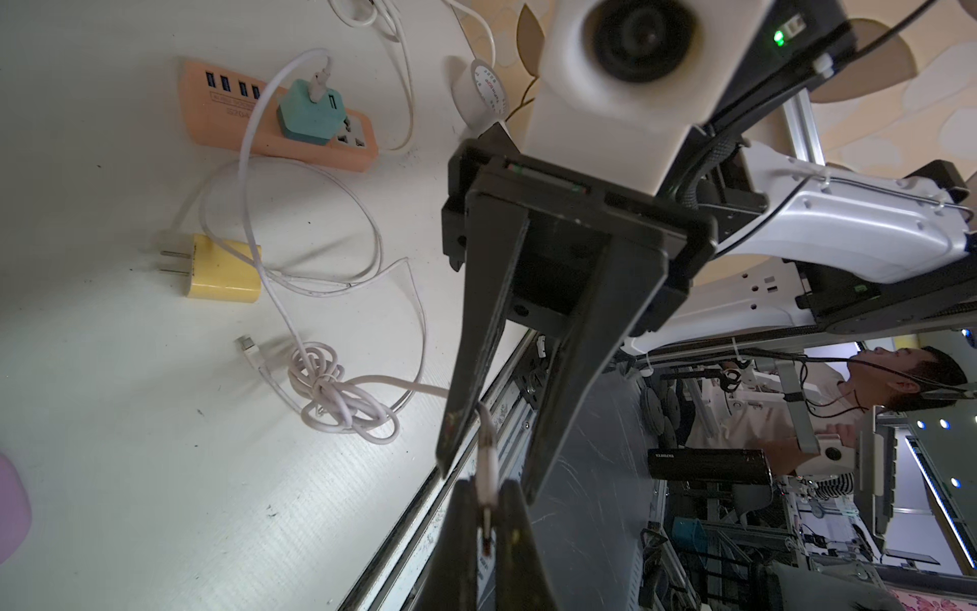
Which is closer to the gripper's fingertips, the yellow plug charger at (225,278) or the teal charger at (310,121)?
The yellow plug charger.
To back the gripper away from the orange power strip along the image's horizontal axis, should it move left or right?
Right.
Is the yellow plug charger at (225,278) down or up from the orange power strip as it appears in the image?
Down.
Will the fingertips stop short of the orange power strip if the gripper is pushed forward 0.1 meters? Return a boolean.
True
